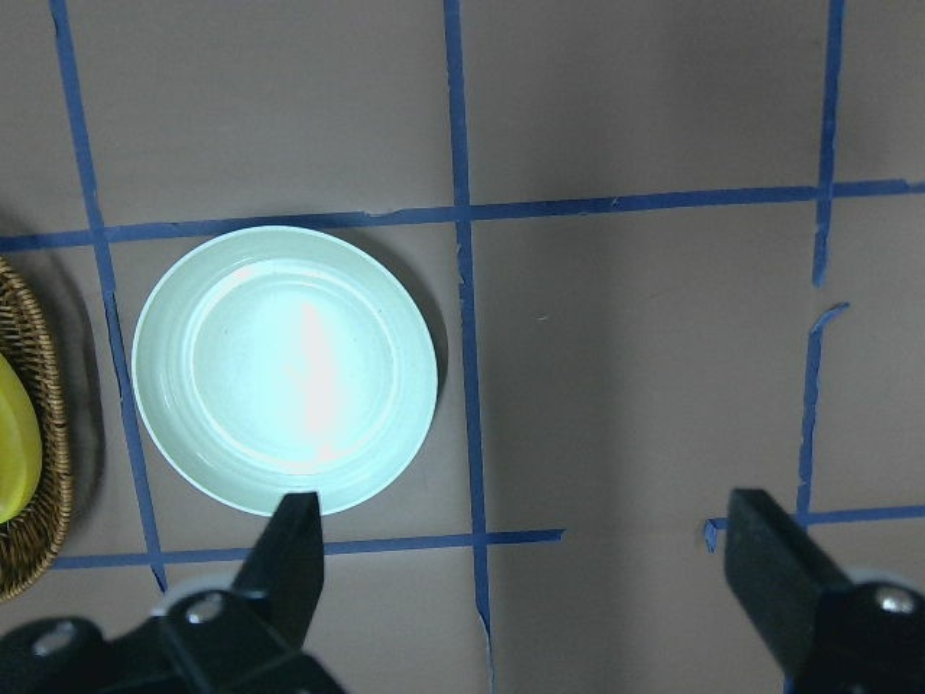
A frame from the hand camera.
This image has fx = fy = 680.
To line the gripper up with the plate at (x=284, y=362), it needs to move 0.147 m left.
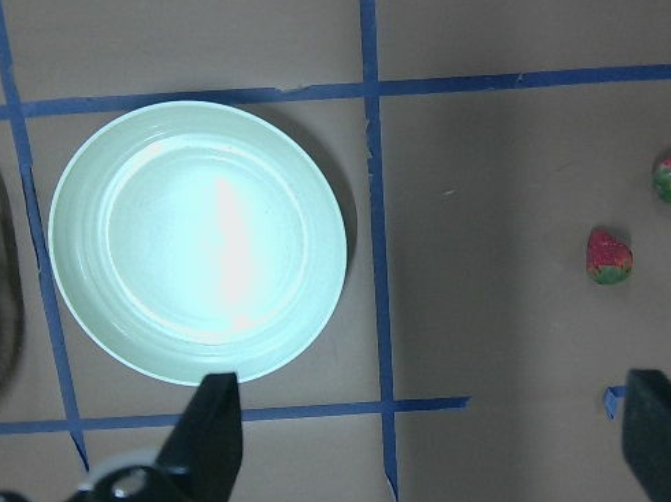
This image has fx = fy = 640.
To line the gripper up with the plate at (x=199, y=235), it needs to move 0.147 m left.
